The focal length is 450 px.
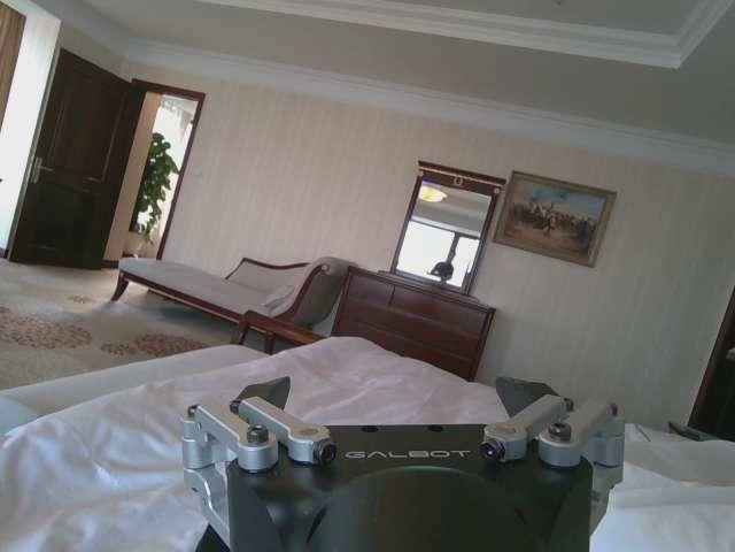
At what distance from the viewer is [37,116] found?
3966 mm

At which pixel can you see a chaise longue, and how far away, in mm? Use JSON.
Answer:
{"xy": [207, 286], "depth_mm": 3663}

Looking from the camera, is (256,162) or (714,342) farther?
(256,162)

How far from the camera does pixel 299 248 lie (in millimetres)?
4108

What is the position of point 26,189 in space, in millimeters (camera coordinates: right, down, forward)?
(-3042, -823, 3998)

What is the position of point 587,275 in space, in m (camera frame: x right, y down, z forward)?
(1.686, -0.049, 3.481)

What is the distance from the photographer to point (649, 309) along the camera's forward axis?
3.360 meters

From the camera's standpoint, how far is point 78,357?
245.0 centimetres

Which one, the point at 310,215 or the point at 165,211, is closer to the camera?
the point at 310,215

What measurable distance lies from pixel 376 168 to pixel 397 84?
0.726 metres

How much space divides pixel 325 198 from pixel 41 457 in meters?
3.616

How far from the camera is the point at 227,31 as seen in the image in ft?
12.288

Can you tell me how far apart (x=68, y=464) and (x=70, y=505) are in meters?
0.060

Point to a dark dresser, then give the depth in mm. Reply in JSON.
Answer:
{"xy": [412, 327], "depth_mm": 3352}

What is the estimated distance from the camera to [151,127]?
15.862 feet

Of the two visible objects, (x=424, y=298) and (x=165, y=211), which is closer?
(x=424, y=298)

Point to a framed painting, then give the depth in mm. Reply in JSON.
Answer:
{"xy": [554, 219], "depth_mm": 3543}

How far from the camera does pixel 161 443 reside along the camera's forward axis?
2.265 feet

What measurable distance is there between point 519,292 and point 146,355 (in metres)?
2.726

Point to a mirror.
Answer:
[449,236]

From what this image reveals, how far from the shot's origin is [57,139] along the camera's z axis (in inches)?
161.79
